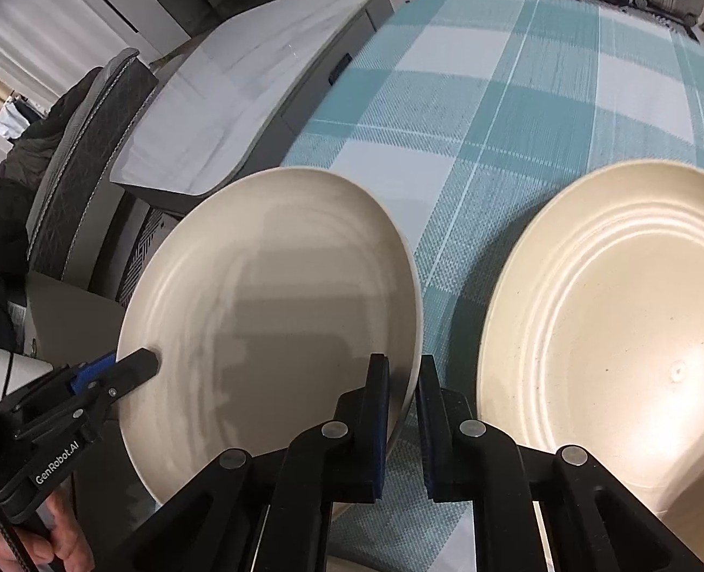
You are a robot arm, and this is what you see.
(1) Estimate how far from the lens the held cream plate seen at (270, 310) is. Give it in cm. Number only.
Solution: 17.0
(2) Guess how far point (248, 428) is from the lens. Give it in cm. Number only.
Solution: 15.5
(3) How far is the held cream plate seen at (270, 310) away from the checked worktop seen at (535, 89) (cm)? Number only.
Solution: 20.9
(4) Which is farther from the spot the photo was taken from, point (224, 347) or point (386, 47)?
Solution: point (386, 47)
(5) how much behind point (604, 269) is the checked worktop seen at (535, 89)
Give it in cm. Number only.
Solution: 4.0
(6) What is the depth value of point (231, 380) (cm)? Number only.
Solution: 16.9
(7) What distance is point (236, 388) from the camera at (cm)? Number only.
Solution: 16.6
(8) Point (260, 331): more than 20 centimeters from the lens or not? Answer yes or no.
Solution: No.
